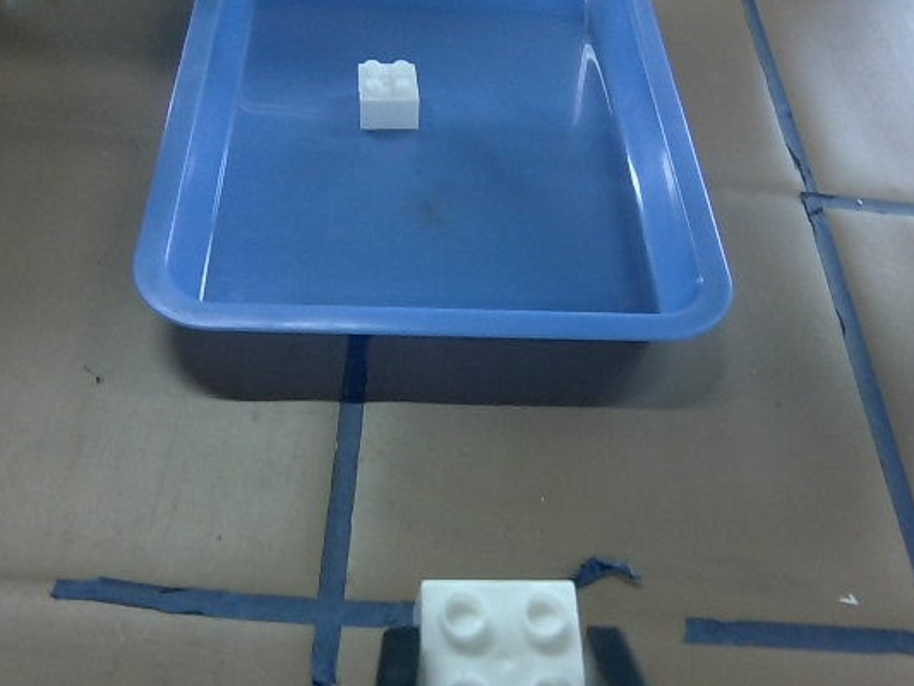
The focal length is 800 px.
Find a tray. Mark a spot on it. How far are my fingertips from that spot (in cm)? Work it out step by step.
Where the fingertips would meet: pixel (502, 678), depth ≈ 16.0 cm
Tray: pixel (441, 316), depth ≈ 33.5 cm
Ahead = object depth - fingertip depth = 33.5 - 16.0 = 17.5 cm
Right of the fingertips ≈ -1.3 cm
Down from the fingertips ≈ -8.9 cm
Distance = √(ahead² + right² + down²) = √(17.5² + (-1.3)² + (-8.9)²) = 19.7 cm
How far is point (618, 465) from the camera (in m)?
0.340
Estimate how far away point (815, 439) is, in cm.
35.4
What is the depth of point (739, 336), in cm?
38.3
